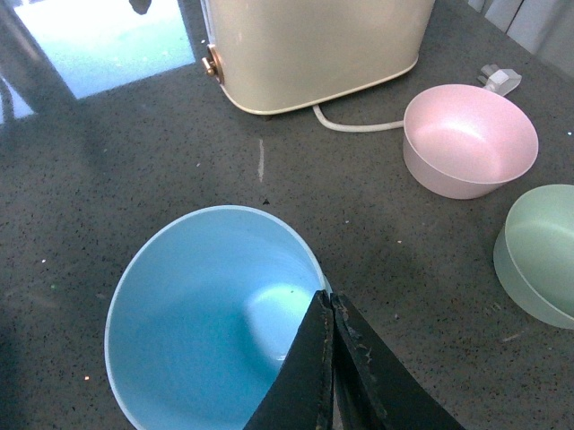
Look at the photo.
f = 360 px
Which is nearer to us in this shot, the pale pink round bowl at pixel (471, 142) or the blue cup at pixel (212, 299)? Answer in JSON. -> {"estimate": "blue cup"}
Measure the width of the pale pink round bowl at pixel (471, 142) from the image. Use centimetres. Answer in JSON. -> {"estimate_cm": 11.8}
